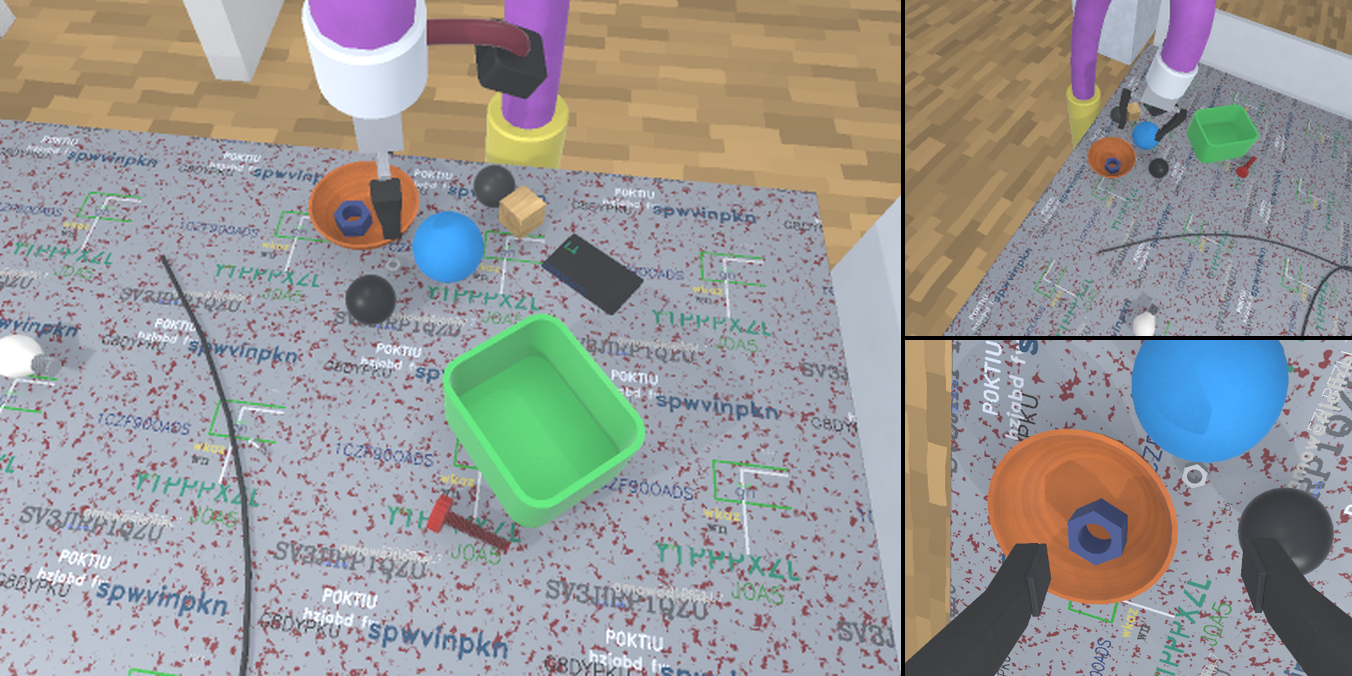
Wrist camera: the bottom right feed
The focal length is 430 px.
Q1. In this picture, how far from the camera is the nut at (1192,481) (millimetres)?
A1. 240 millimetres

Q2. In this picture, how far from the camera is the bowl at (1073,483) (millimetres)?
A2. 257 millimetres

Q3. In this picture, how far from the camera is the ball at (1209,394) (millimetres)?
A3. 157 millimetres

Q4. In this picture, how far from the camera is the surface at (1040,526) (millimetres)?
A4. 269 millimetres

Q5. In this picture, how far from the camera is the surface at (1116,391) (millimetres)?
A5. 231 millimetres

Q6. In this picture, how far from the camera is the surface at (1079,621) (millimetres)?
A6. 312 millimetres

